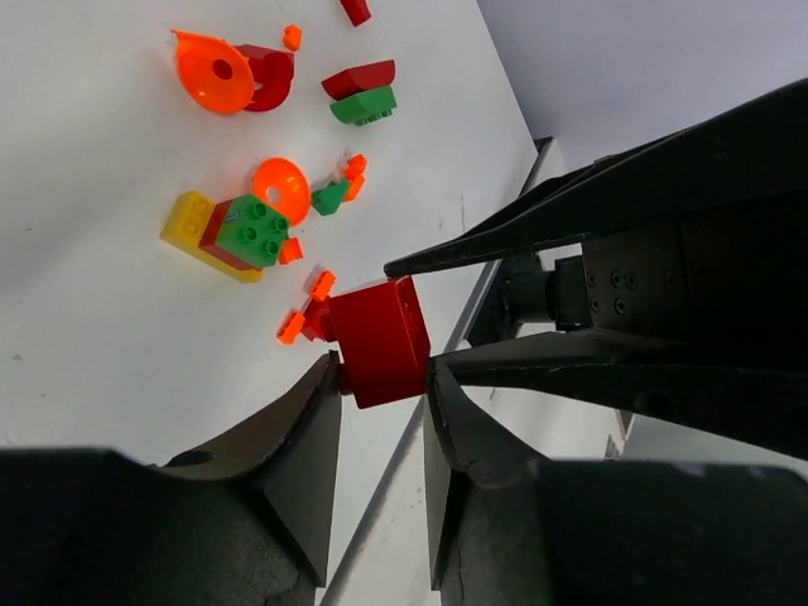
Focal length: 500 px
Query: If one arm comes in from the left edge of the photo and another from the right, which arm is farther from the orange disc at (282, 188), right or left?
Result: right
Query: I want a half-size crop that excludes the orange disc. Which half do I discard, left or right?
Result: left
